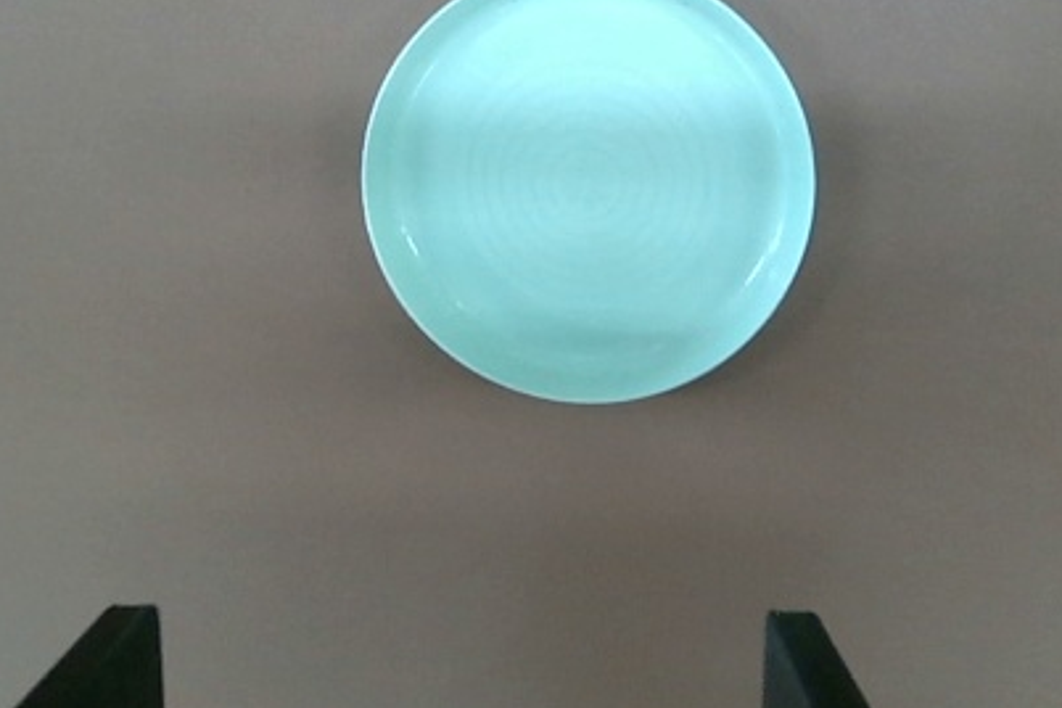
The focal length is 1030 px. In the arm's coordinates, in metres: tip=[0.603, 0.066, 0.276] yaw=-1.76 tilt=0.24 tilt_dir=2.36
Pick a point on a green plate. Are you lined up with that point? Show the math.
Green plate: at (590, 183)
Spot straight below the gripper: (595, 202)
Gap right in the picture ≈ -0.002 m
Gap up in the picture ≈ 0.008 m
Picture right, in the arm's axes = (cos(yaw), sin(yaw)) = (cos(-1.76), sin(-1.76)) = (-0.188, -0.982)
Picture up, in the arm's axes = (-sin(yaw), cos(yaw)) = (0.982, -0.188)
Move = gap right × picture right + gap up × picture up = -0.002 × (-0.188, -0.982) + 0.008 × (0.982, -0.188) = (0.008, 0.000) m
Goal = tip + move = (0.603, 0.066) + (0.008, 0.000) = (0.611, 0.066) m
Length of the move = √(0.008² + 0.000²) = 0.008 m
Lined up (within 0.02 m)? 0.008 < 0.02, so yes
